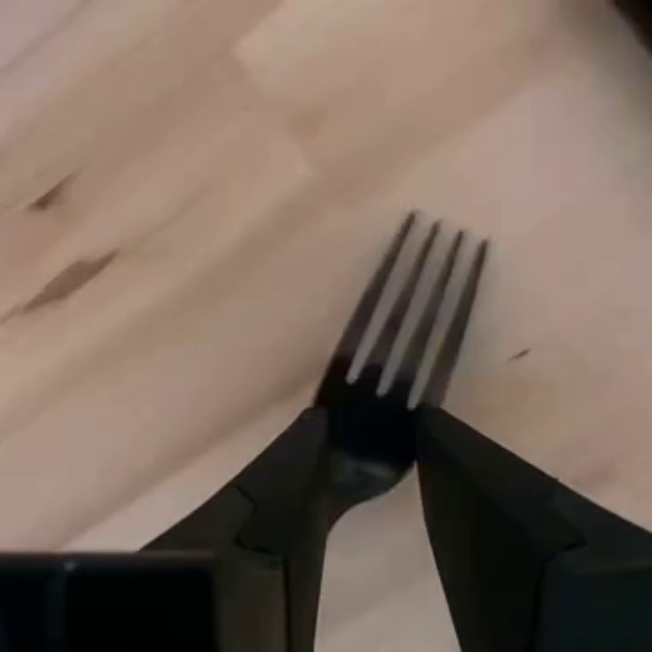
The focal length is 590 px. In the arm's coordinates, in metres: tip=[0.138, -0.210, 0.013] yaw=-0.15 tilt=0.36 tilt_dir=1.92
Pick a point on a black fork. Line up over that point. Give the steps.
Black fork: at (370, 421)
Going straight down, the gripper lands at: (382, 422)
Error right in the picture ≈ -0.003 m
Error up in the picture ≈ 0.000 m
Picture right, in the arm's axes = (cos(yaw), sin(yaw)) = (cos(-0.15), sin(-0.15)) = (0.989, -0.149)
Picture up, in the arm's axes = (-sin(yaw), cos(yaw)) = (0.149, 0.989)
Move = error right × picture right + error up × picture up = -0.003 × (0.989, -0.149) + 0.000 × (0.149, 0.989) = (-0.003, 0.000) m
Target = tip + move = (0.138, -0.210) + (-0.003, 0.000) = (0.135, -0.210) m
Distance to move = √((-0.003)² + 0.000²) = 0.003 m
Lined up already (within 0.02 m)? 0.003 < 0.02, so yes
